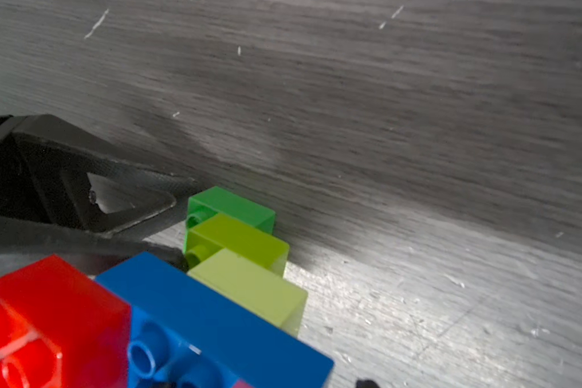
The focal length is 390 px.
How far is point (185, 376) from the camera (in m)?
0.087
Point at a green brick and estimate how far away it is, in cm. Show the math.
Pixel: (263, 293)
Opposite edges: (206, 259), (302, 315)
Size in pixels = sqrt((302 - 206)^2 + (315 - 259)^2) = 111 px
Real size: about 3.3 cm
Distance = focal length * real size / size in pixels = 390 * 3.3 / 111 = 11.6 cm
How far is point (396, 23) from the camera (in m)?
0.124
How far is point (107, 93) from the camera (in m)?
0.194
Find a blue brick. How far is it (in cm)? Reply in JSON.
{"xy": [209, 343], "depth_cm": 8.8}
